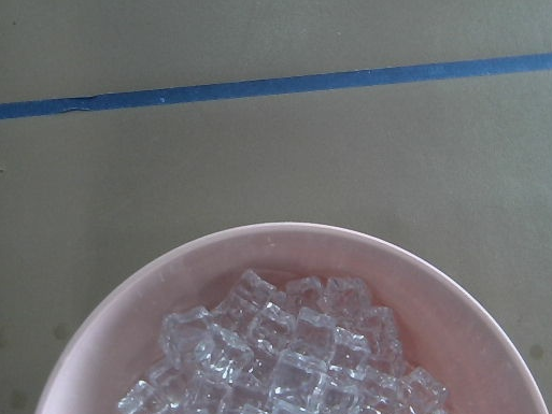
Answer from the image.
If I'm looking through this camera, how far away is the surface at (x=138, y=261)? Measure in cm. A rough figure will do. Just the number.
30
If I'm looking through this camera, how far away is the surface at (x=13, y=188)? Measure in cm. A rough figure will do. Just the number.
30
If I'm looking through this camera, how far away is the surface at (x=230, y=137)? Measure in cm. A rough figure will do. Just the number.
31
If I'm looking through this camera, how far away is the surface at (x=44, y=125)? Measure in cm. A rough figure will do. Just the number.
31
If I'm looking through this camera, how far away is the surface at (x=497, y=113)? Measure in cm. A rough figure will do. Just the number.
31
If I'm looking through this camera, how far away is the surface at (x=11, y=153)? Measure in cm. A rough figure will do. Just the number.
30
